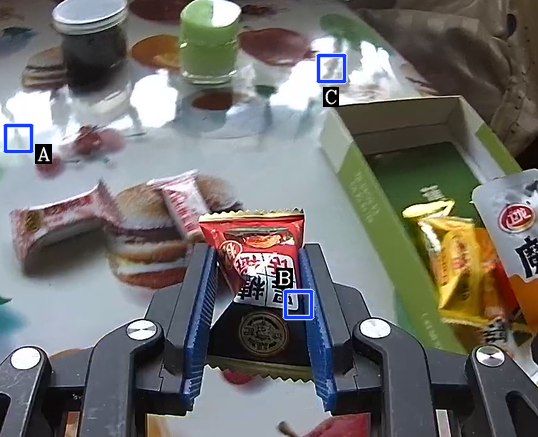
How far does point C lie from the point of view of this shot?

37.6 centimetres.

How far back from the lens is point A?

25.7 centimetres.

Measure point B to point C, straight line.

32.9 centimetres.

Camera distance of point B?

10.5 centimetres.

